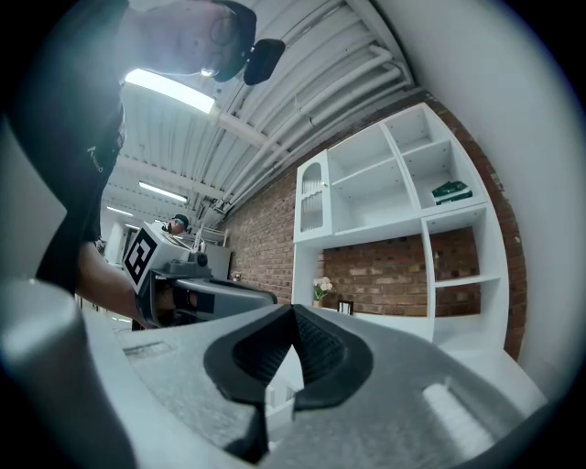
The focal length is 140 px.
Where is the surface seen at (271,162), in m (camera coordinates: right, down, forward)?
(-0.342, -1.040, 1.927)

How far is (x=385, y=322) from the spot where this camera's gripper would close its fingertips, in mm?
840

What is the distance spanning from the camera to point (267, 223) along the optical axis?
6.599 feet

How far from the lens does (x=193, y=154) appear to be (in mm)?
2194

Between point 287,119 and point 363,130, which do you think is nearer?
point 363,130

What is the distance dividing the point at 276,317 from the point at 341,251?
3.328 ft

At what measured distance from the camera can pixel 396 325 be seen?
0.554 meters

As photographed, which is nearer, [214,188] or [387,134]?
[387,134]

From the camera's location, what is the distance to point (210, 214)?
391.7 centimetres

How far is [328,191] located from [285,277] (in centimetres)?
101.3

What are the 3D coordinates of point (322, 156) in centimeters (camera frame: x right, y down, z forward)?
(21.2, -56.9, 94.9)

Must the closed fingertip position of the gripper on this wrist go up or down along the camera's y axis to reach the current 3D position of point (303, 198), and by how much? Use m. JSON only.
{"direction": "up", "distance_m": 0.302}

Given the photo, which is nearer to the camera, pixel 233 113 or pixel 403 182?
pixel 403 182

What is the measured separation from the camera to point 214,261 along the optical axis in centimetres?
246.3

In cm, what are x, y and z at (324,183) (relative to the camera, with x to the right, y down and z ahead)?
(19.4, -31.2, 85.2)

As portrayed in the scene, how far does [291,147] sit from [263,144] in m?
0.448

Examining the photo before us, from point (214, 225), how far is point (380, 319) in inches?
210.36

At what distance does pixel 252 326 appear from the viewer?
0.069 meters

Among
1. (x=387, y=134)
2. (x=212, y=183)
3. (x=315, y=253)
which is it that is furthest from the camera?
(x=212, y=183)

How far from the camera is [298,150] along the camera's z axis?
1666 millimetres

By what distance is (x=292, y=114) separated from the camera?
1.549 m

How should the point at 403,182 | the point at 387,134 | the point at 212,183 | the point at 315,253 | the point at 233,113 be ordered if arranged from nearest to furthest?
1. the point at 387,134
2. the point at 403,182
3. the point at 315,253
4. the point at 233,113
5. the point at 212,183

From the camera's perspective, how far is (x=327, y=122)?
1318 millimetres

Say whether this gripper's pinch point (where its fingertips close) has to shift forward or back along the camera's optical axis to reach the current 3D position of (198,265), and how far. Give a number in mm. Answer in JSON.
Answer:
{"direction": "forward", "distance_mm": 64}

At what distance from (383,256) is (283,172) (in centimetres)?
186.8

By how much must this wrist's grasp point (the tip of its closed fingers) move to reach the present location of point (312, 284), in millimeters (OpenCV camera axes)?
(142, 334, 874)

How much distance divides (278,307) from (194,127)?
9.409 feet
